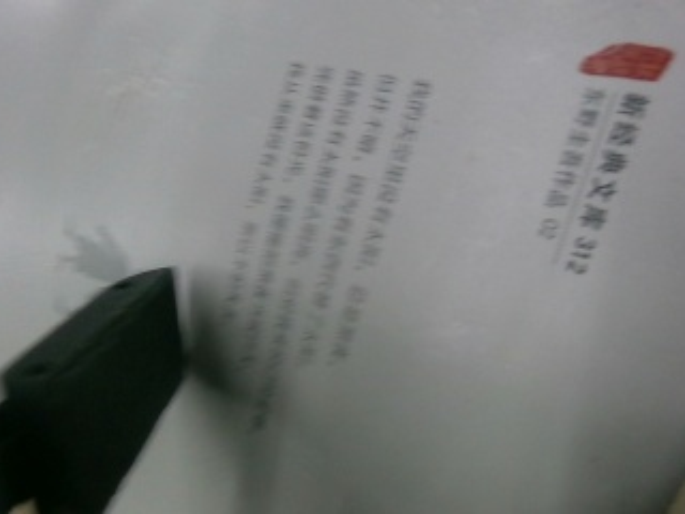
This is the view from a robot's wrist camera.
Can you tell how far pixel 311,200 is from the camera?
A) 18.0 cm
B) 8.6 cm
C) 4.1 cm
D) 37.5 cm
B
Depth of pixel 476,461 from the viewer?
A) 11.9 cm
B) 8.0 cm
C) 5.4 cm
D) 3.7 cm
B
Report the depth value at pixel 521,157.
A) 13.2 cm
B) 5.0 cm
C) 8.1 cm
C
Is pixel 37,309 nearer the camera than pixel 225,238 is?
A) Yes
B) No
B
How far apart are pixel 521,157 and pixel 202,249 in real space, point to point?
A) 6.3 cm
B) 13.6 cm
A
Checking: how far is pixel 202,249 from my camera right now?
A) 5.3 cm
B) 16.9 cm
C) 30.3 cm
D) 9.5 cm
D
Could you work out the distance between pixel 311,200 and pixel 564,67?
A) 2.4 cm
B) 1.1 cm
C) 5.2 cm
C
